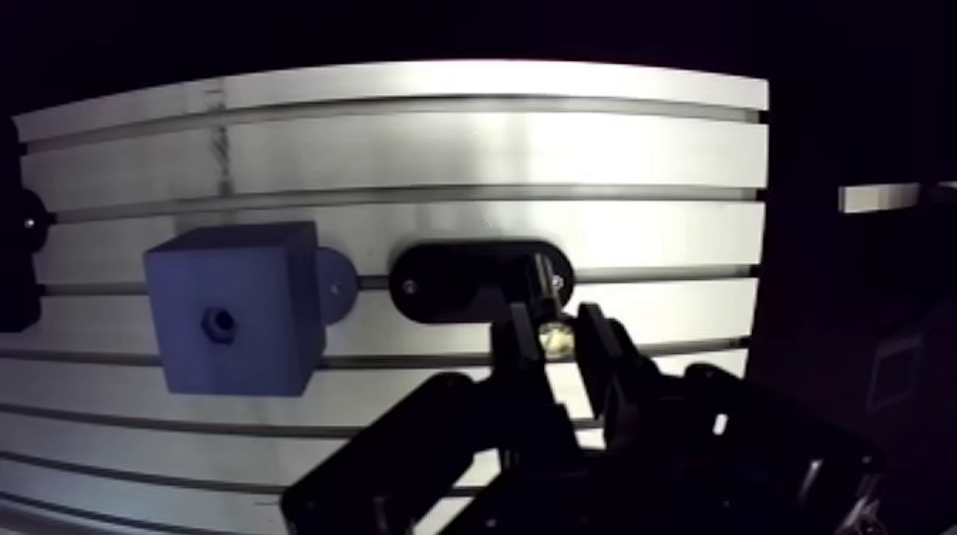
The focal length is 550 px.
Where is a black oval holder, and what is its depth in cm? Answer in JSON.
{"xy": [456, 279], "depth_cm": 29.8}
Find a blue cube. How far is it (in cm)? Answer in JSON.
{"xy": [228, 319], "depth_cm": 25.0}
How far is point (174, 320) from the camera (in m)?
0.239
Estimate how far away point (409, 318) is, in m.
0.305
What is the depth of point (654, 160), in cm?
29.8
